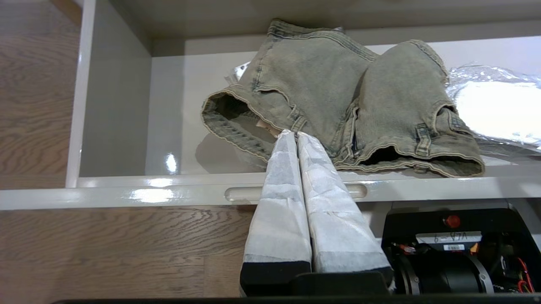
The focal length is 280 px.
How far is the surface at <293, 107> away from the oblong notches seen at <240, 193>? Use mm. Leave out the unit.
142
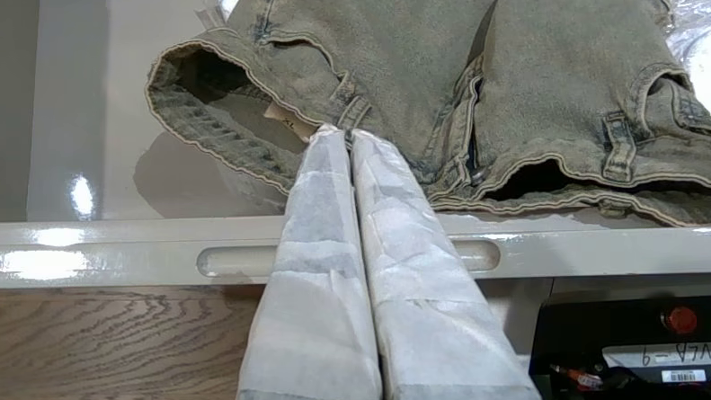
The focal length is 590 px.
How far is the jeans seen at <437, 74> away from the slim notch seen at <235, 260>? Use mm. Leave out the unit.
221
